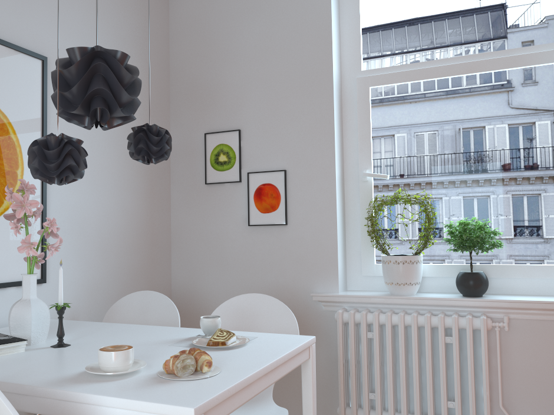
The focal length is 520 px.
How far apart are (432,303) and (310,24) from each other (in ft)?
5.58

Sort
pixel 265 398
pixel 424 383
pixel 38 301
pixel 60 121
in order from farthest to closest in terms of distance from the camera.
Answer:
pixel 424 383
pixel 60 121
pixel 265 398
pixel 38 301

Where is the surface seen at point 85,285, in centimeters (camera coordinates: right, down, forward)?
(-97, 39, 261)

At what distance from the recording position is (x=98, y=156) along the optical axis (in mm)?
2733

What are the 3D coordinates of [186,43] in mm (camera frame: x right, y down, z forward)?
(-585, -1059, 3354)

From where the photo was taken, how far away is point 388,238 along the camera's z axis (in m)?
2.99

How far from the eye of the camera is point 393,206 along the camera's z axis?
9.80 ft

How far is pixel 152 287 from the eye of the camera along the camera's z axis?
3.14 m

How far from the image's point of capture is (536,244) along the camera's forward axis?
2710 mm

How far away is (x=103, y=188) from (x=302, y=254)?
1.16 meters

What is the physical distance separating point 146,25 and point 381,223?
6.07 feet

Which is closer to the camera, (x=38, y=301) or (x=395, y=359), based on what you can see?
(x=38, y=301)

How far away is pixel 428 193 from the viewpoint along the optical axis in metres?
2.92

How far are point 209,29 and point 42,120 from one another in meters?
1.35

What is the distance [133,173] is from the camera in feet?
9.85

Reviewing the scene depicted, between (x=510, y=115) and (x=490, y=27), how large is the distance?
1.64 feet

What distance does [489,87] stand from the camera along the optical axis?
2825mm

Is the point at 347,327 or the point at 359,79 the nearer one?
the point at 347,327

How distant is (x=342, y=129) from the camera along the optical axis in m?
3.13

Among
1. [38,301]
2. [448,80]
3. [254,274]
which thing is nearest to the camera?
[38,301]

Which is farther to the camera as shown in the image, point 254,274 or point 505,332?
point 254,274

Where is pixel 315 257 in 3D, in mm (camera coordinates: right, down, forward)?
(218, 284, 2971)

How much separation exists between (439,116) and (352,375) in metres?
1.48
